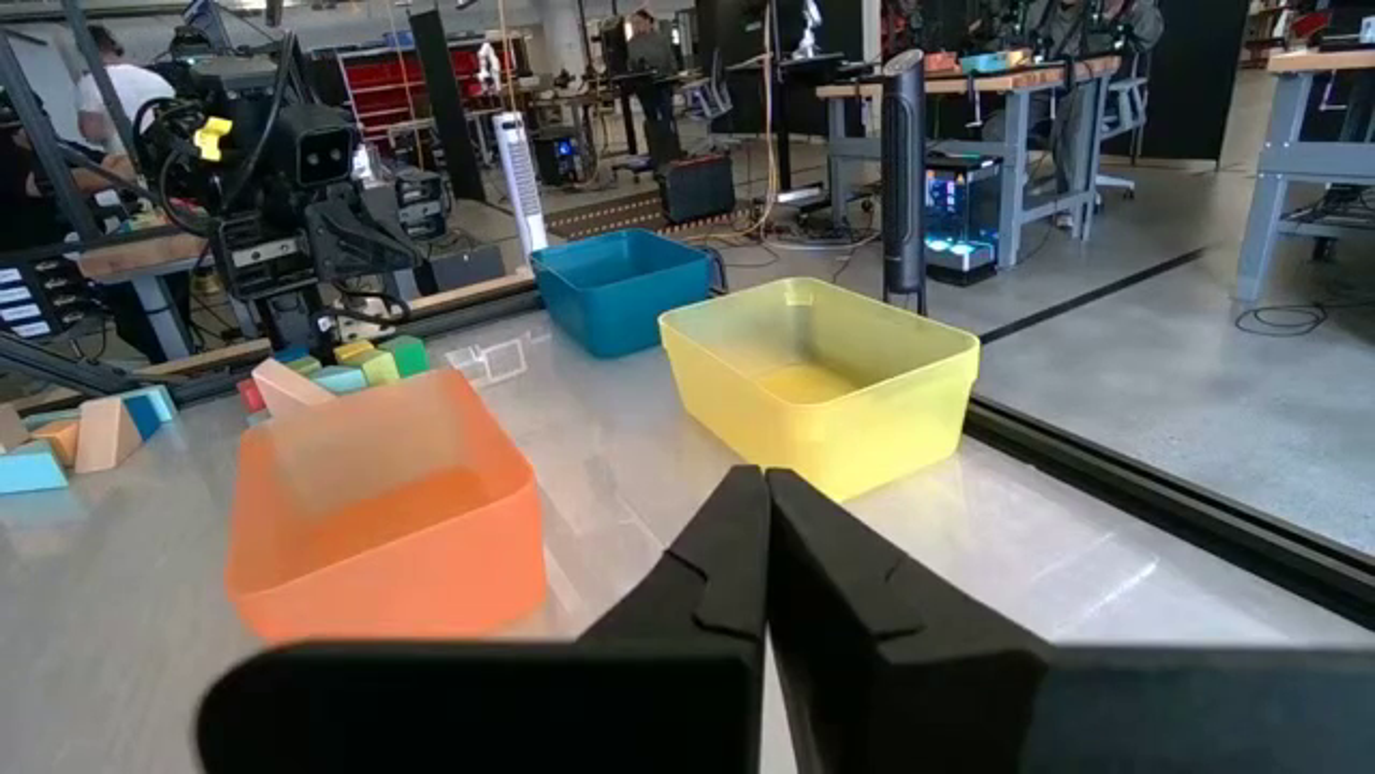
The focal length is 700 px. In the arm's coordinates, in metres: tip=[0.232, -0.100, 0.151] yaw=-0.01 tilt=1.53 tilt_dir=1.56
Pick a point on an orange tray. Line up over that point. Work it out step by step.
Orange tray: at (398, 555)
Where the gripper would land: below the image
Gap right in the image ≈ -0.140 m
Gap up in the image ≈ 0.142 m
Image right, in the arm's axes = (cos(yaw), sin(yaw)) = (cos(-0.01), sin(-0.01)) = (1.000, -0.010)
Image up, in the arm's axes = (-sin(yaw), cos(yaw)) = (0.010, 1.000)
Move = gap right × image right + gap up × image up = -0.140 × (1.000, -0.010) + 0.142 × (0.010, 1.000) = (-0.139, 0.143) m
Goal = tip + move = (0.232, -0.100) + (-0.139, 0.143) = (0.093, 0.043) m
Distance to move = √((-0.139)² + 0.143²) = 0.199 m
Lined up already (within 0.02 m)? 0.199 ≥ 0.02, so no
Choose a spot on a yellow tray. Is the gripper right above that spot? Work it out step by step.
Yellow tray: at (823, 377)
Where the gripper would land: below the image
Gap right in the image ≈ 0.072 m
Gap up in the image ≈ 0.376 m
Image right, in the arm's axes = (cos(yaw), sin(yaw)) = (cos(-0.01), sin(-0.01)) = (1.000, -0.010)
Image up, in the arm's axes = (-sin(yaw), cos(yaw)) = (0.010, 1.000)
Move = gap right × image right + gap up × image up = 0.072 × (1.000, -0.010) + 0.376 × (0.010, 1.000) = (0.076, 0.375) m
Goal = tip + move = (0.232, -0.100) + (0.076, 0.375) = (0.308, 0.275) m
Distance to move = √(0.076² + 0.375²) = 0.383 m
Lined up (within 0.02 m)? 0.383 ≥ 0.02, so no
